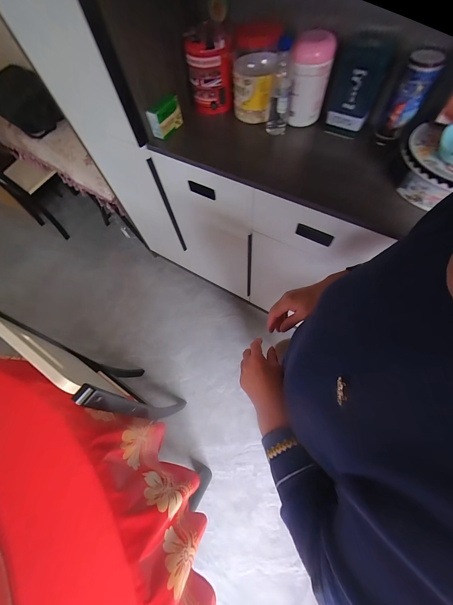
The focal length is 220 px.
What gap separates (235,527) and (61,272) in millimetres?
1987

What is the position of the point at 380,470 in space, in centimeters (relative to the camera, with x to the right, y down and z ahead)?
(10.8, 11.8, 15.7)

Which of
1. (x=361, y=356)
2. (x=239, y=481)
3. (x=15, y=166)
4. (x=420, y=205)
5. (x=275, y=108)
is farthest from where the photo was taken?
(x=15, y=166)

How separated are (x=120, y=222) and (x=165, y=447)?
1538mm

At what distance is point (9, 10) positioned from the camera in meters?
0.56

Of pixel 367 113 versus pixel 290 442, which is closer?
pixel 290 442

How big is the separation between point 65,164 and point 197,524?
169.4 centimetres

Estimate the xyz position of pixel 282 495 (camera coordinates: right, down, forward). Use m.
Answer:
(0.073, 0.250, 0.290)

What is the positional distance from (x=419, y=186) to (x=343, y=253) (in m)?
0.21

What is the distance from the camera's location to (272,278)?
89.5cm

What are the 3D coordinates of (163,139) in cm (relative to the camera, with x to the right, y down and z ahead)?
(-20.7, -53.3, 73.0)

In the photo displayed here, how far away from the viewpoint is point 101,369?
974 millimetres

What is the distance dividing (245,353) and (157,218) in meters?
0.88

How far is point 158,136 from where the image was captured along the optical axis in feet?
2.35

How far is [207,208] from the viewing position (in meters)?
0.82

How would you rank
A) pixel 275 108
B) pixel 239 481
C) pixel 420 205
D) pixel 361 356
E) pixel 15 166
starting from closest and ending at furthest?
pixel 361 356 → pixel 420 205 → pixel 275 108 → pixel 239 481 → pixel 15 166

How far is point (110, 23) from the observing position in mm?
495

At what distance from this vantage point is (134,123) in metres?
0.64

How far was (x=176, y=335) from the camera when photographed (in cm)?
140.7

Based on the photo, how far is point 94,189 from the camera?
4.031 ft

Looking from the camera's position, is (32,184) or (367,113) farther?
(32,184)

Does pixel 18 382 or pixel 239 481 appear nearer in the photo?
pixel 18 382

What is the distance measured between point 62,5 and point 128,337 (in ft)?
4.61
